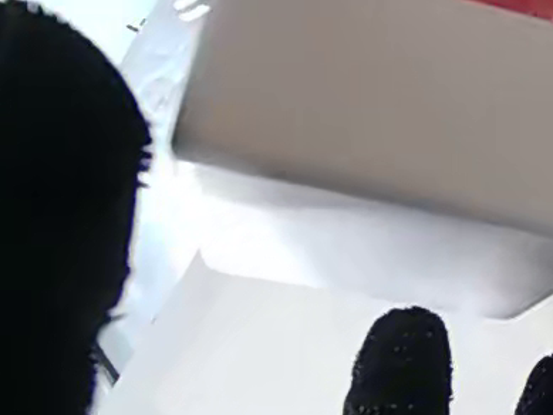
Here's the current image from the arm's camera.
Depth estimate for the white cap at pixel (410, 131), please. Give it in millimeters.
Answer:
94 millimeters
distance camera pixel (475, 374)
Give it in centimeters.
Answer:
69.2 centimeters
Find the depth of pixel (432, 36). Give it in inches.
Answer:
3.8 inches
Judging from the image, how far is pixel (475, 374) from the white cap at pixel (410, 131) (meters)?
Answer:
0.642 meters
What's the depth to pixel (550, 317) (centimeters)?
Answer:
65.1 centimeters
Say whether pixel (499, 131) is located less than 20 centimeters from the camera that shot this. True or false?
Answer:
true
